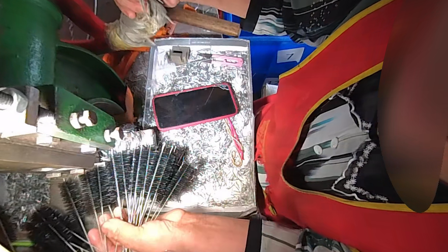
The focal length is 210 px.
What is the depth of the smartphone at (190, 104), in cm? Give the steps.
Edges: (154, 114), (235, 97)
Real span across the line of sight ≈ 16.8 cm
Apparent span = √((235 - 154)² + (114 - 97)²) = 83 px
Depth = focal length × real span / apparent span = 210 × 16.8 / 83 = 42.5 cm
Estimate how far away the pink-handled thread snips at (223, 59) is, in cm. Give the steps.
Edges: (198, 55), (243, 60)
Real span across the line of sight ≈ 10.1 cm
Apparent span = √((243 - 198)² + (60 - 55)²) = 45 px
Depth = focal length × real span / apparent span = 210 × 10.1 / 45 = 47.1 cm
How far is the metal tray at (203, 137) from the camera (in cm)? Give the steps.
Edges: (196, 37), (201, 212)
Real span across the line of sight ≈ 35.3 cm
Apparent span = √((201 - 196)² + (212 - 37)²) = 175 px
Depth = focal length × real span / apparent span = 210 × 35.3 / 175 = 42.4 cm
